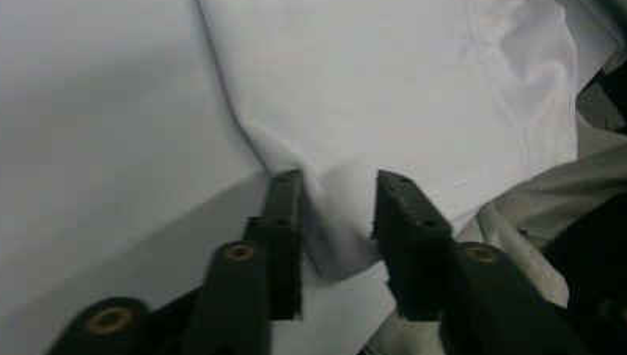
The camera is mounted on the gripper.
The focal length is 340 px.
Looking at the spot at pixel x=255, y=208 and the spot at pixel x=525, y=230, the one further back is the spot at pixel x=525, y=230.
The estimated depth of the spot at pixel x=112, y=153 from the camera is 9.4 cm.
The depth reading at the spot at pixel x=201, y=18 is 11.6 cm.
